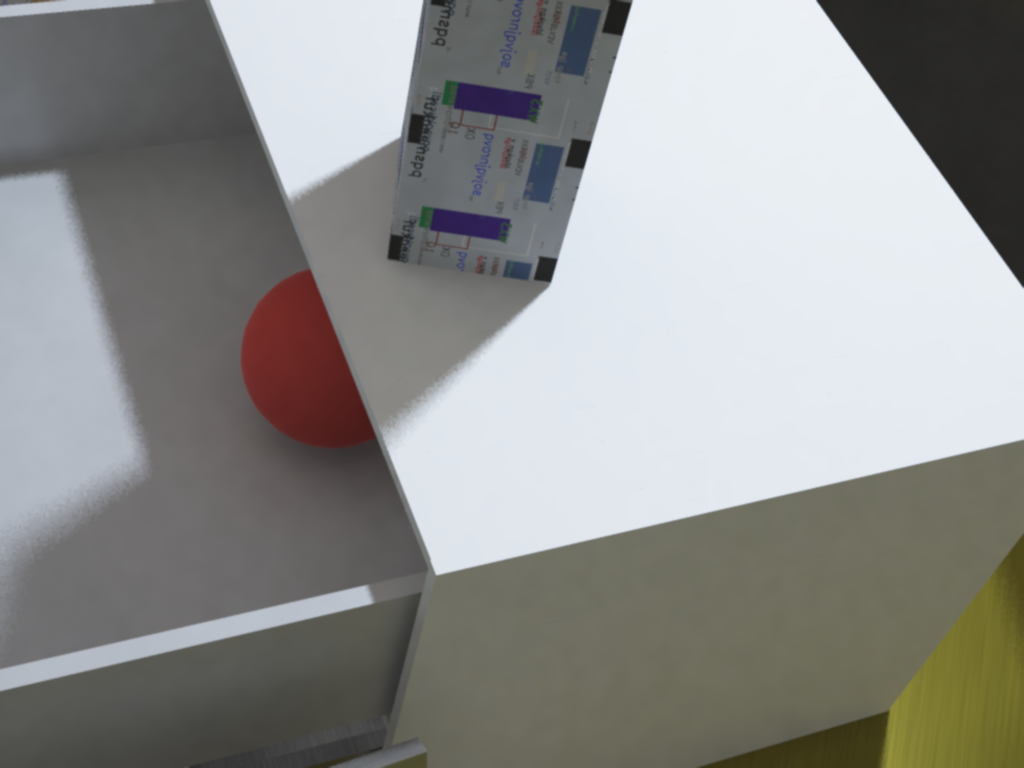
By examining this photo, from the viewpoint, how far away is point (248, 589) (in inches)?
26.70

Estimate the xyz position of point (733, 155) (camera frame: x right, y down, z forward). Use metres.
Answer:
(0.100, -0.104, 0.721)

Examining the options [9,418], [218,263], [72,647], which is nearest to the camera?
[72,647]

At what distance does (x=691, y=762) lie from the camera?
0.81m

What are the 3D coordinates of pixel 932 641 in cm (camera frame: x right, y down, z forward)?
(21.0, 12.8, 79.4)

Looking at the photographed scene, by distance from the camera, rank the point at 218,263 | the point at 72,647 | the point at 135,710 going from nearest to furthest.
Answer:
the point at 135,710 → the point at 72,647 → the point at 218,263

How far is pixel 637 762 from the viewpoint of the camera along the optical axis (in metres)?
0.78

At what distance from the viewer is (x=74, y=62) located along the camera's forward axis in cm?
77.3

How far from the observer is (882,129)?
0.75 m

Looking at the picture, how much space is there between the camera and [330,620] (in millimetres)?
575

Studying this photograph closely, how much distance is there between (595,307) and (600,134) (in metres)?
0.10

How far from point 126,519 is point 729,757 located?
337 millimetres

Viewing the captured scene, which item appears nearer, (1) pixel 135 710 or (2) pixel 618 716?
(1) pixel 135 710

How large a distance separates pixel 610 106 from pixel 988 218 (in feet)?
2.38

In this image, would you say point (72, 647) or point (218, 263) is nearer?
point (72, 647)

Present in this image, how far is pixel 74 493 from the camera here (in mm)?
693

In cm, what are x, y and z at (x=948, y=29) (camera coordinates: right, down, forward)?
(34.0, -27.6, 123.9)

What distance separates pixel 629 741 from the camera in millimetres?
750

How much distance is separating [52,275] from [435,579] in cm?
31.2

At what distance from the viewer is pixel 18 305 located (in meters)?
0.75

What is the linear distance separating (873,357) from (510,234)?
0.16m
